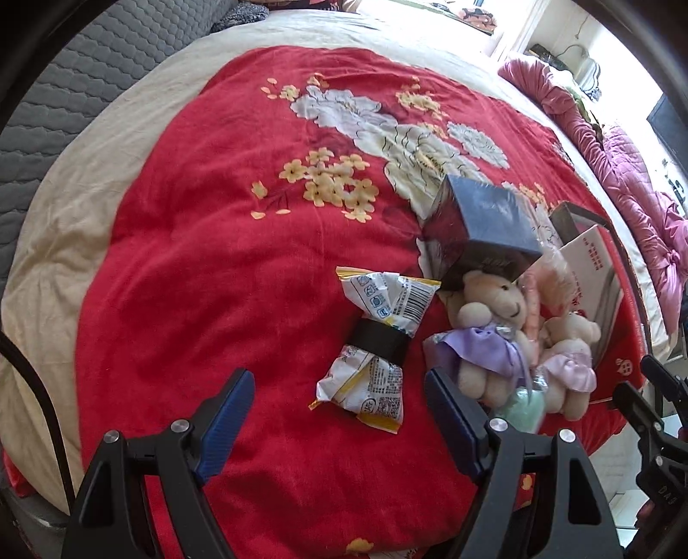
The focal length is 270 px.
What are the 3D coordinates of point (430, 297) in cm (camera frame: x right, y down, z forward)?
(5.9, -0.2, 16.8)

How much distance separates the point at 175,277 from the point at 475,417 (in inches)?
7.50

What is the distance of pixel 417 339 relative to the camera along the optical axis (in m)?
0.19

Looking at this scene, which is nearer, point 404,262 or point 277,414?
point 277,414

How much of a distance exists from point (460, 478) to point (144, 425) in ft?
0.74

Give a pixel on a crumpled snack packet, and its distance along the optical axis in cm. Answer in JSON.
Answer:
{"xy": [379, 340], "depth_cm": 15.8}

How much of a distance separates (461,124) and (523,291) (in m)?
0.33

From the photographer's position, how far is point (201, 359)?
0.493 ft

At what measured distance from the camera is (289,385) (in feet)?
0.52

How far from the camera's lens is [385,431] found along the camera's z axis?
0.16 metres

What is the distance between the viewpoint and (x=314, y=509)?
12.3 centimetres

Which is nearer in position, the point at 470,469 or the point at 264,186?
the point at 470,469

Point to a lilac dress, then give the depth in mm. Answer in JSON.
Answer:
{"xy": [486, 331], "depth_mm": 150}

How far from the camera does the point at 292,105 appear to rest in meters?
0.28

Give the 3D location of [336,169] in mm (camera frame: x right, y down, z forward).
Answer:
(-5, -130, 238)

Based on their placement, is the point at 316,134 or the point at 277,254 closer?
the point at 277,254

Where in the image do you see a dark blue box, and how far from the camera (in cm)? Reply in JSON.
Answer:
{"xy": [482, 232], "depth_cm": 16.2}

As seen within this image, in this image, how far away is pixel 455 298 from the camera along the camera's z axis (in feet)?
0.69

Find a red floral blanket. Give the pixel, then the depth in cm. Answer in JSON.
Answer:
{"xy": [207, 240], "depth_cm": 17.1}

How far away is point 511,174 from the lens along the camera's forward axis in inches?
11.88

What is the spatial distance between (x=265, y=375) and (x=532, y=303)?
21.5 centimetres

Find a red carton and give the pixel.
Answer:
(598, 275)
